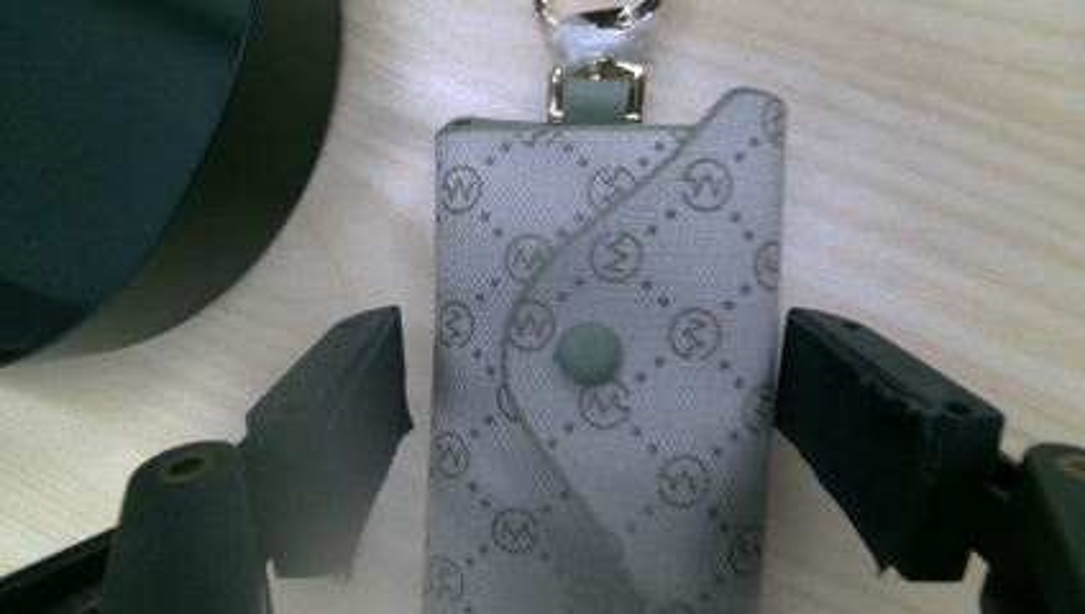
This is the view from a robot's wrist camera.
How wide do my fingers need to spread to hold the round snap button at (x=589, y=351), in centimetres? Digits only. 1.0
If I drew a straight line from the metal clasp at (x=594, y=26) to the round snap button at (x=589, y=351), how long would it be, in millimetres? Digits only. 63
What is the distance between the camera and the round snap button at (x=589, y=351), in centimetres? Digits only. 9.0
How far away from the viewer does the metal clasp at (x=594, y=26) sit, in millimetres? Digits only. 106
